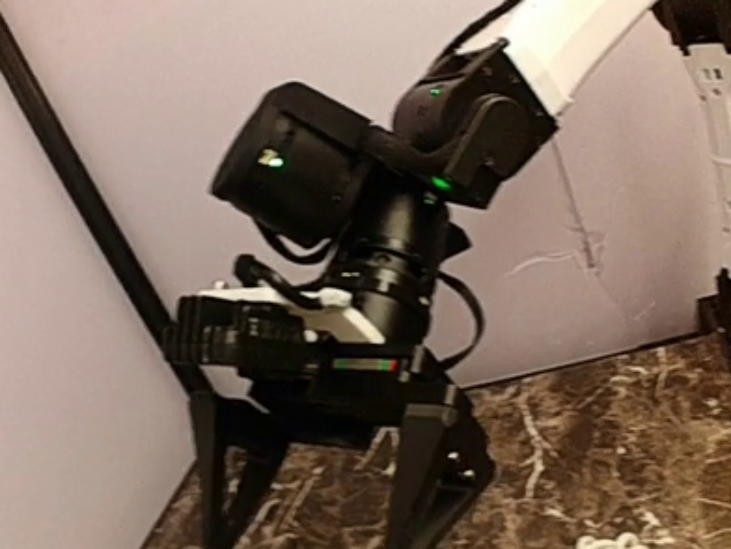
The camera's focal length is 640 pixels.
From where the picture was taken, the spot at (441, 96) is about 13 in away.
In camera coordinates, the spot at (224, 176) has a depth of 12 in.
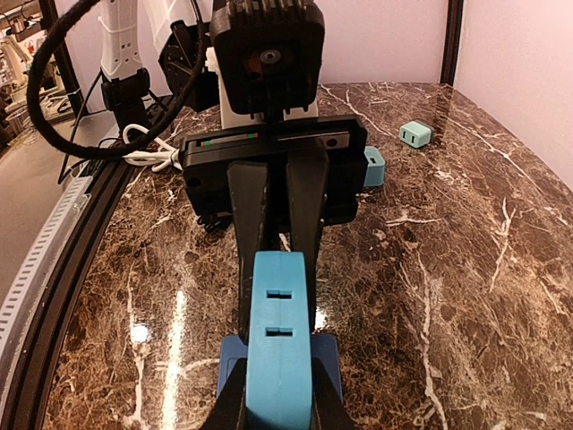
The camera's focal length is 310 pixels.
From where the picture was taken, the spot at (202, 231) is about 13 in away.
In camera coordinates, the spot at (230, 396) has a depth of 3 in.
